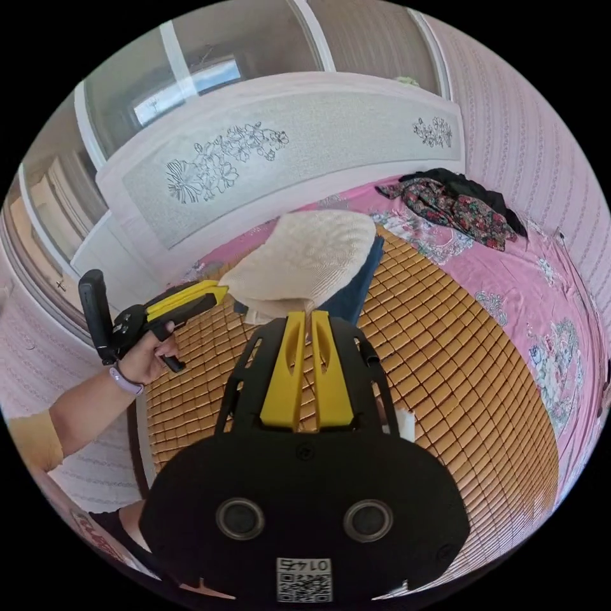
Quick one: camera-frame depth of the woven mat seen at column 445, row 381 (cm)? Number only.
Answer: 21.9
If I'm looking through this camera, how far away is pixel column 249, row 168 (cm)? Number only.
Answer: 46.0
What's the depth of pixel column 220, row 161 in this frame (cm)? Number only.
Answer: 41.0
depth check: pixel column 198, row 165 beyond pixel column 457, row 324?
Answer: yes
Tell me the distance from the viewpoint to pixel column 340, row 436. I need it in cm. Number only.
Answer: 4.8
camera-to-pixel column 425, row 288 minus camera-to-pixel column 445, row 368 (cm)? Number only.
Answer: 9.2
